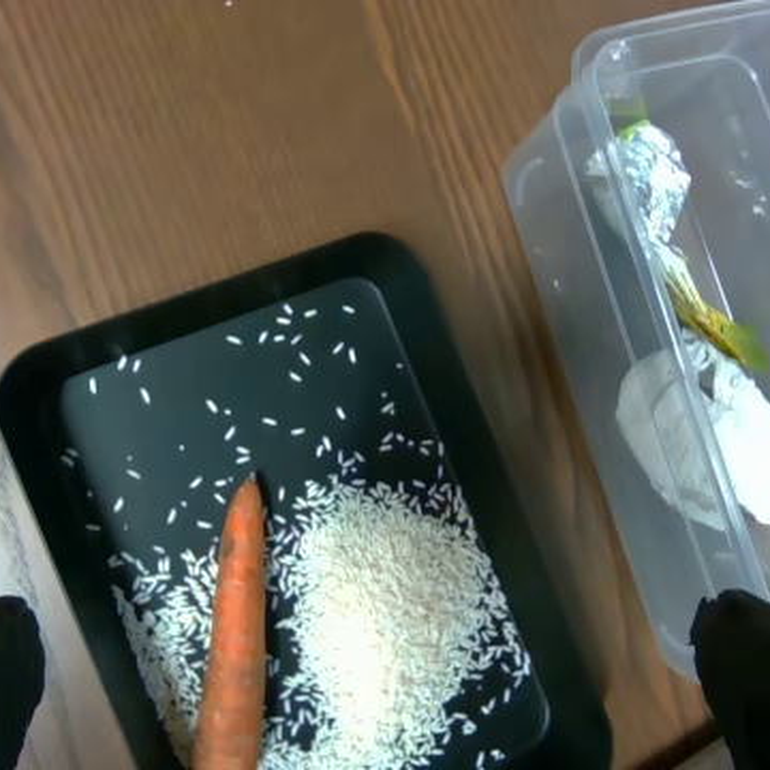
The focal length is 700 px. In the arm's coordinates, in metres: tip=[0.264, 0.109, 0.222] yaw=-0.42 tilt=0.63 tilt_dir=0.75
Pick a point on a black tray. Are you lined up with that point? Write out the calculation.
Black tray: pixel (152, 430)
Where the gripper would land, going straight down: (220, 518)
Offset right in the picture ~ -0.031 m
Offset up in the picture ~ 0.038 m
Picture right, in the arm's axes = (cos(yaw), sin(yaw)) = (cos(-0.42), sin(-0.42)) = (0.913, -0.408)
Picture up, in the arm's axes = (-sin(yaw), cos(yaw)) = (0.408, 0.913)
Move = offset right * picture right + offset up * picture up = -0.031 * (0.913, -0.408) + 0.038 * (0.408, 0.913) = (-0.013, 0.047) m
New position = tip + move = (0.264, 0.109) + (-0.013, 0.047) = (0.251, 0.156) m
Length of the move = sqrt((-0.013)**2 + 0.047**2) = 0.049 m
Lined up (within 0.02 m)? 0.049 >= 0.02, so no
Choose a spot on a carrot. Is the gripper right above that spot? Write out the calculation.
Carrot: pixel (219, 726)
Where the gripper would land, going straight down: (220, 518)
Offset right in the picture ~ 0.000 m
Offset up in the picture ~ -0.083 m
Picture right, in the arm's axes = (cos(yaw), sin(yaw)) = (cos(-0.42), sin(-0.42)) = (0.913, -0.408)
Picture up, in the arm's axes = (-sin(yaw), cos(yaw)) = (0.408, 0.913)
Move = offset right * picture right + offset up * picture up = 0.000 * (0.913, -0.408) + (-0.083) * (0.408, 0.913) = (-0.034, -0.076) m
New position = tip + move = (0.264, 0.109) + (-0.034, -0.076) = (0.230, 0.033) m
Length of the move = sqrt((-0.034)**2 + (-0.076)**2) = 0.083 m
Lined up (within 0.02 m)? 0.083 >= 0.02, so no
